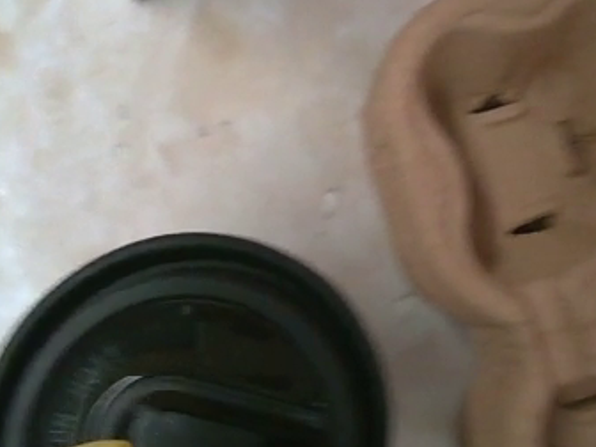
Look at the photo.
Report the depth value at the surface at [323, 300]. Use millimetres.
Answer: 152 millimetres
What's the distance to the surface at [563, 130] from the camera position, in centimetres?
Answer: 24.2 centimetres
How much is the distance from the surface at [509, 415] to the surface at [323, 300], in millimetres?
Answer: 75 millimetres
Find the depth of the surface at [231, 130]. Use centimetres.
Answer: 27.6 centimetres
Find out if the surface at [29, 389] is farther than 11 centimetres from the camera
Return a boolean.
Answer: true
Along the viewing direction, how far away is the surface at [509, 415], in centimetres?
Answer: 18.9 centimetres
